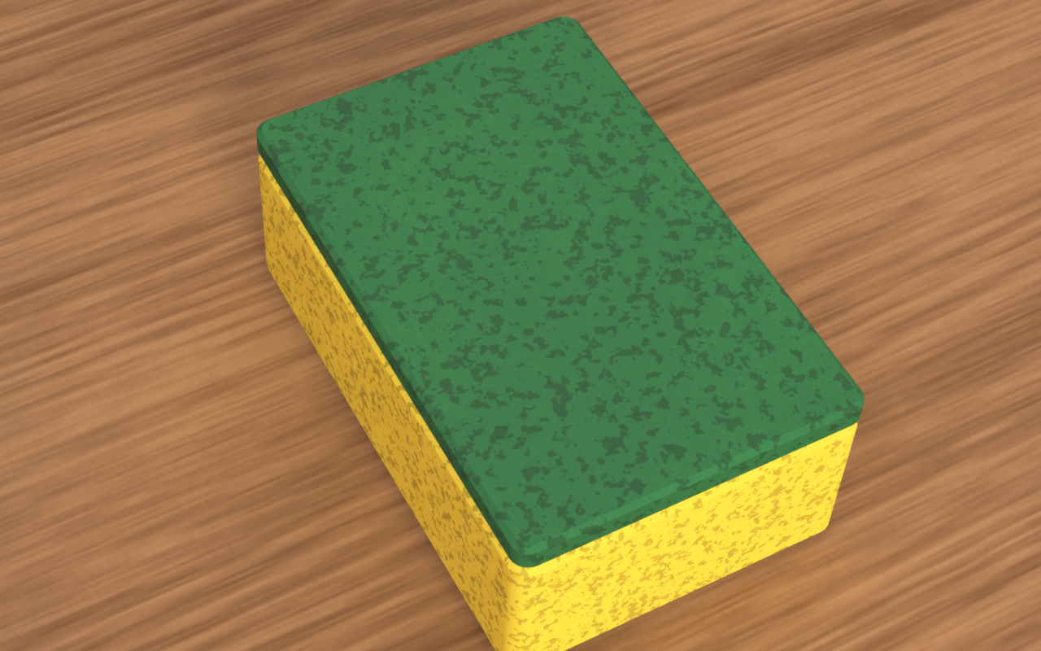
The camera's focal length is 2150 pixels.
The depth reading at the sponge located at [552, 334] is 359 millimeters.
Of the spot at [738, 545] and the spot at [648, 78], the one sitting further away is the spot at [648, 78].
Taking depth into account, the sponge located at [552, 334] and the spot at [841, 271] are 87 millimeters apart.
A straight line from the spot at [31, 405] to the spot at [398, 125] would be 85 millimeters long.
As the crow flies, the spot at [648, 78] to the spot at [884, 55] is 52 millimeters.
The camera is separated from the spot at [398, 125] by 387 millimeters.
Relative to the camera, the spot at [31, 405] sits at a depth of 395 millimeters.
